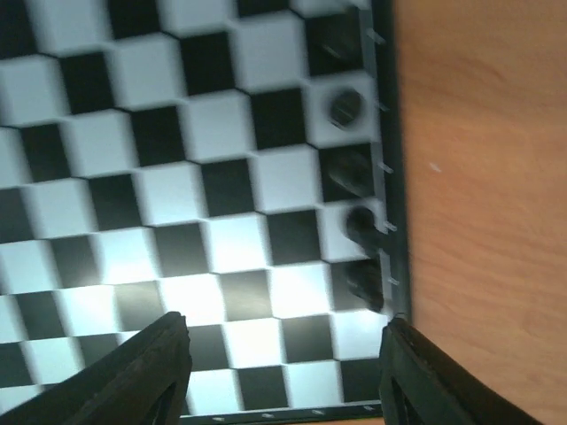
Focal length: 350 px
| the spot at (258, 241) distance to camera | 8 in |
| straight-line distance the board @ (177, 159) to the spot at (447, 334) | 8 in |
| depth to the board @ (177, 159) | 7 in |
| deeper of the spot at (22, 38) and the spot at (447, 334) | the spot at (447, 334) |
| the spot at (462, 323) depth value | 8 in |
